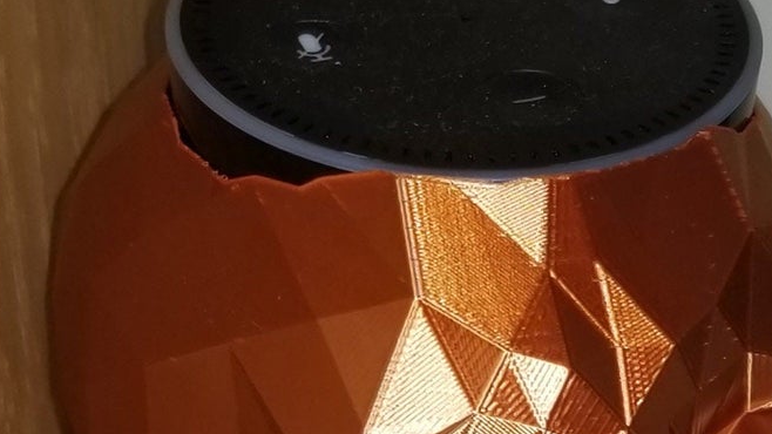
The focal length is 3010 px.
the speaker top surface at [462, 33] camera depth:
43.6 centimeters
sensor-to-speaker outer ring distance:
41.0 centimeters
